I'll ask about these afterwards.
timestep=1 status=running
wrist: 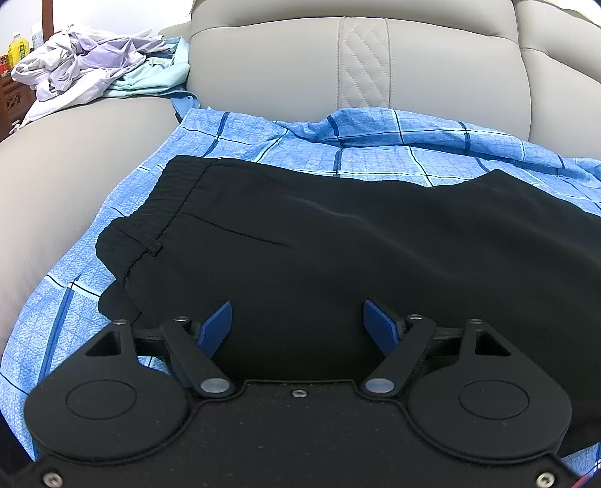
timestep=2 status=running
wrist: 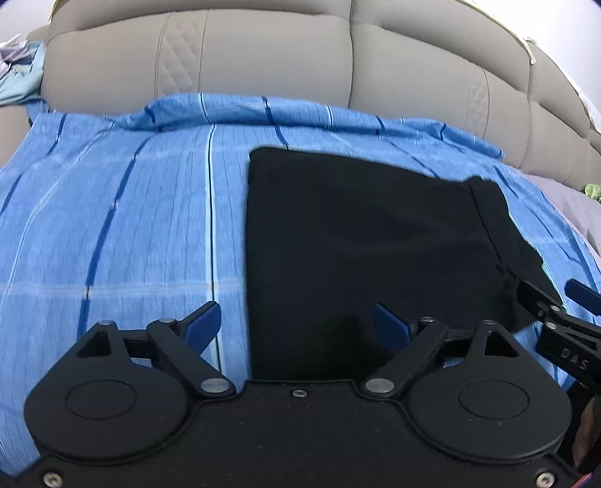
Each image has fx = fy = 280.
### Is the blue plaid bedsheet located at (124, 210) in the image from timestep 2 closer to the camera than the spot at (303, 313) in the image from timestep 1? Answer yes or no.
no

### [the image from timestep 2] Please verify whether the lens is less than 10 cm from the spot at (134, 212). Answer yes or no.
no

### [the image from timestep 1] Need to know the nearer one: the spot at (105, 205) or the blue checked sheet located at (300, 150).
the spot at (105, 205)

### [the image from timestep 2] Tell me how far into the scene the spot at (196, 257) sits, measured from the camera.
21.9 cm

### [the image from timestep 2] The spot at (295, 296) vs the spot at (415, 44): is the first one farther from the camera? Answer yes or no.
no

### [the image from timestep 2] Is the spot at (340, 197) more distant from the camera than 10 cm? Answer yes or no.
yes

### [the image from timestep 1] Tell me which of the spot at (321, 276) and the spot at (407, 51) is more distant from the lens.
the spot at (407, 51)

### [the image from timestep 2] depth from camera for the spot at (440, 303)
20.3 cm

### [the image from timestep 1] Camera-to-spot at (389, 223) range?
21.6 cm

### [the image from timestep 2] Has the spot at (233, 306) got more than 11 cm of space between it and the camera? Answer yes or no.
yes

